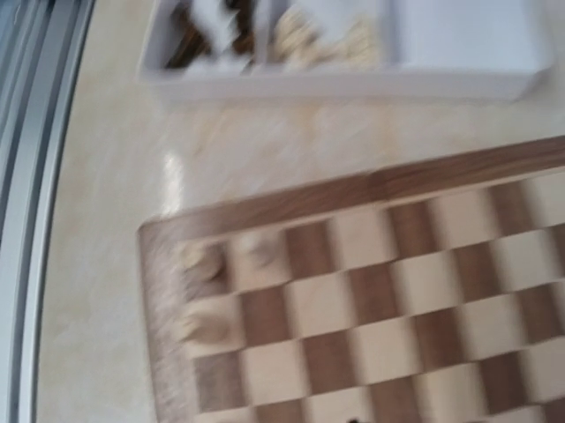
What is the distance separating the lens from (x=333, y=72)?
27.1cm

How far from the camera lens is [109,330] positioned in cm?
27.3

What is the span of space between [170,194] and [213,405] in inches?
5.49

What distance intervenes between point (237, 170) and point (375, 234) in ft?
0.338

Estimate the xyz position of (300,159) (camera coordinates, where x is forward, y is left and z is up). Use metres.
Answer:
(0.293, -0.014, 0.034)

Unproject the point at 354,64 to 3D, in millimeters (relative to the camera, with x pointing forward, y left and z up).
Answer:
(301, -53, 102)

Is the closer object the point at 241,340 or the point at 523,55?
the point at 241,340

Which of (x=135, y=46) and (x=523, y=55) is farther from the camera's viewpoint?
(x=135, y=46)

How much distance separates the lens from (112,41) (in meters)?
0.347

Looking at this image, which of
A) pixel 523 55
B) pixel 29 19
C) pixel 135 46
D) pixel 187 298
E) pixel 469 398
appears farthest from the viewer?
pixel 29 19

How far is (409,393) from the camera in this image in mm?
217

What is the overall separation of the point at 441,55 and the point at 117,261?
265 mm

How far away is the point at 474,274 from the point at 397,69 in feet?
0.425

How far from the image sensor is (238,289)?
0.806 ft

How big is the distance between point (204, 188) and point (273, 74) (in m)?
0.086

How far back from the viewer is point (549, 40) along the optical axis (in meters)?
0.298

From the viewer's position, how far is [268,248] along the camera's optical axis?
250mm

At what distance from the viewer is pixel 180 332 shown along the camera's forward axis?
206mm

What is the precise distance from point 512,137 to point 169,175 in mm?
233

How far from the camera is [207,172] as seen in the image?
0.978 feet

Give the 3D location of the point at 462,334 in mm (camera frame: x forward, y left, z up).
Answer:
(223, -97, -65)

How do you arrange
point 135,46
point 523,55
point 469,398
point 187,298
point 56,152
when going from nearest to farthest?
point 469,398
point 187,298
point 523,55
point 56,152
point 135,46

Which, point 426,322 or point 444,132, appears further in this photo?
point 444,132
